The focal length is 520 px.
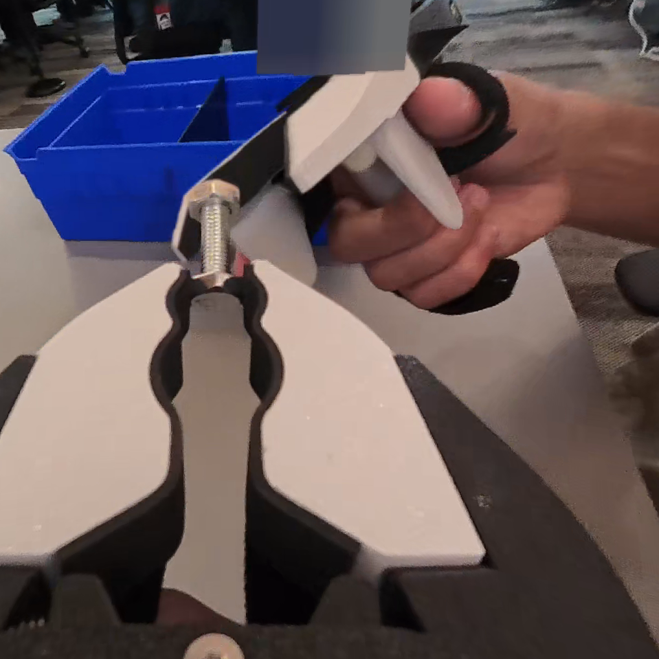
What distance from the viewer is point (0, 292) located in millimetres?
414

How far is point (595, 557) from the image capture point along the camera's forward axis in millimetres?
72

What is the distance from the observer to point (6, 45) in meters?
3.271

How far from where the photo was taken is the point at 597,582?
0.228ft

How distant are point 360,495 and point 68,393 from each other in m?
0.048

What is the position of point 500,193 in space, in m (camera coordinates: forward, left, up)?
(0.264, -0.075, 0.066)

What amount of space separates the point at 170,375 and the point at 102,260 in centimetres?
39.8

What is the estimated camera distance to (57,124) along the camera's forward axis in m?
0.465

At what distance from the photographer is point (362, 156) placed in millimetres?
192

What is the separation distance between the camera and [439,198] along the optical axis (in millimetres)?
162

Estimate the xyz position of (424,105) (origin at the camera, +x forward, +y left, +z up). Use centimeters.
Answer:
(18.0, -2.9, 7.6)

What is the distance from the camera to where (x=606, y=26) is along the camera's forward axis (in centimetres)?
294.9

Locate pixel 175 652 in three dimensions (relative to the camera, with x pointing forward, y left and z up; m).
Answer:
(0.050, 0.015, -0.031)

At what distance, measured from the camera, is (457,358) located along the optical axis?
1.190 feet
